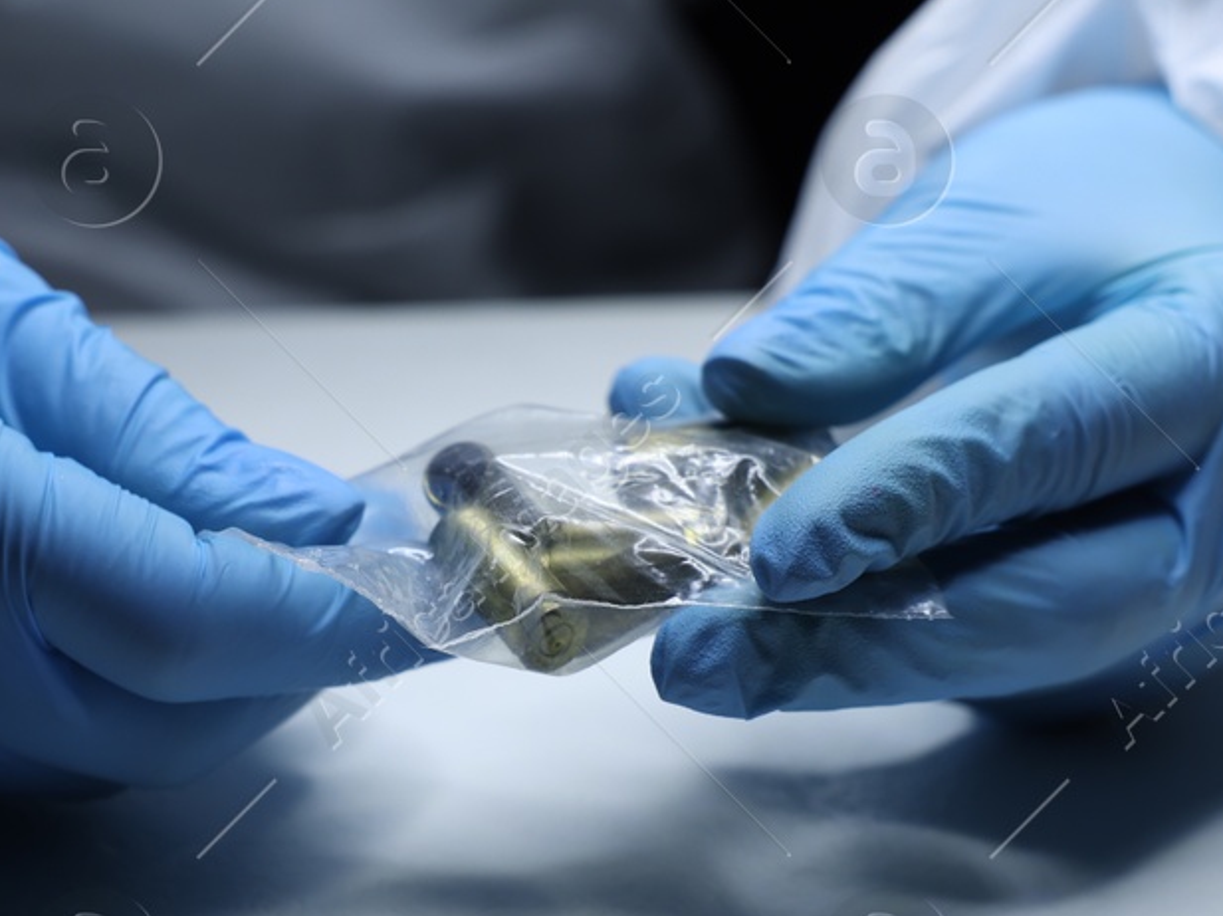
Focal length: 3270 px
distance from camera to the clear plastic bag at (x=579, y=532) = 0.378 metres
